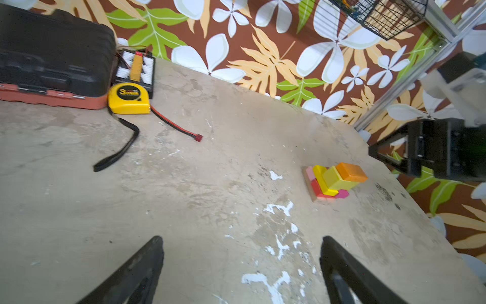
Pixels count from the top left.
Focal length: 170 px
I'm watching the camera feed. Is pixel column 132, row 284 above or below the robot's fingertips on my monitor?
In the picture, pixel column 132, row 284 is below the robot's fingertips.

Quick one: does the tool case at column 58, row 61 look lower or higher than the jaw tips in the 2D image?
The tool case at column 58, row 61 is higher in the 2D image.

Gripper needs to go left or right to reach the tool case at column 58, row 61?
My answer: left.

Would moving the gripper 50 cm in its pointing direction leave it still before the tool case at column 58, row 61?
No.

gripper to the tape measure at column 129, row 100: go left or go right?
Left for the tape measure at column 129, row 100.

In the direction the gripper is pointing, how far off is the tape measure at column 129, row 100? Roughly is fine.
0.23 m from the fingertips.

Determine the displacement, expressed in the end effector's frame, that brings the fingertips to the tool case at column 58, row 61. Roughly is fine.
In the tool frame, the offset from the fingertips to the tool case at column 58, row 61 is 0.24 m left, 0.08 m up and 0.19 m forward.

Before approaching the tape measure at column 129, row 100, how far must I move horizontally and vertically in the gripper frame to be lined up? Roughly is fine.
It's 0.18 m left and 0.03 m up in the gripper's frame.

